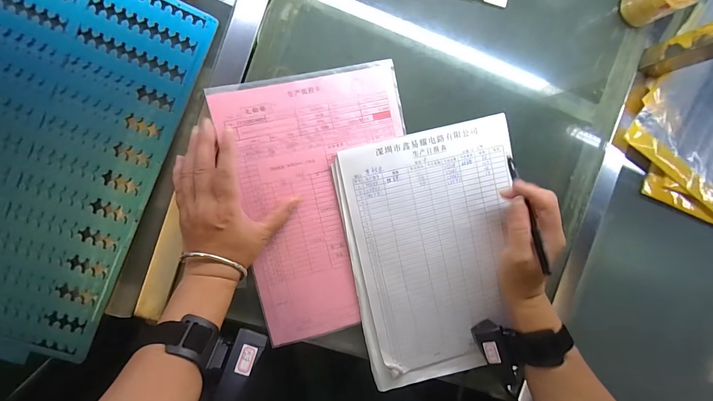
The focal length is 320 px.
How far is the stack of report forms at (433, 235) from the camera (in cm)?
40.2
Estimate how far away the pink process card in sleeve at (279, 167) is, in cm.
38.6
